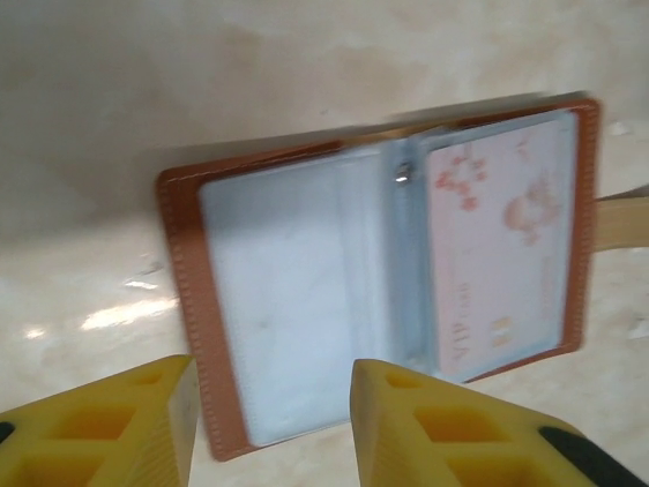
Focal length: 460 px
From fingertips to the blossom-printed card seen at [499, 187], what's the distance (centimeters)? about 10.4 centimeters
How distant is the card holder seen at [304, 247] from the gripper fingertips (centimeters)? about 5.2 centimeters
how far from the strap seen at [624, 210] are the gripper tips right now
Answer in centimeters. about 17.0 centimeters
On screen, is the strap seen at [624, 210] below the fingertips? no
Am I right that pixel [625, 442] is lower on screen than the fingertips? yes
